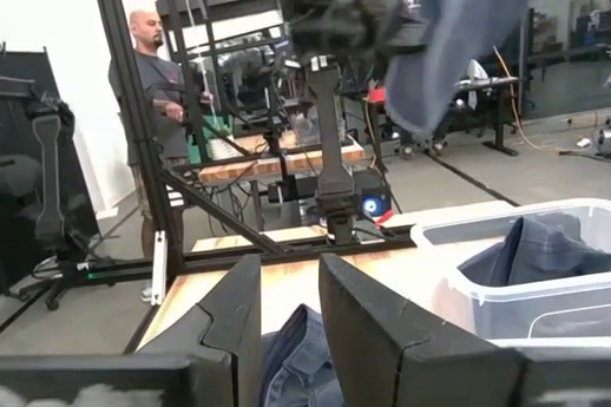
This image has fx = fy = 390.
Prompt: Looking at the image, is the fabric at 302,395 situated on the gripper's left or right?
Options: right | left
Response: right

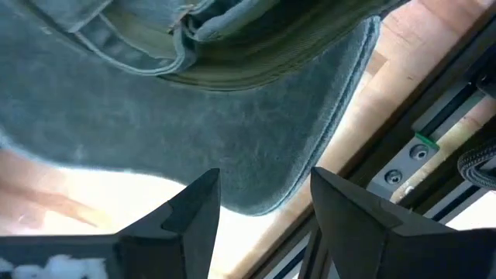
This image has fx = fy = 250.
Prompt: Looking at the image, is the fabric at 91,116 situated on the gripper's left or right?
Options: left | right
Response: left

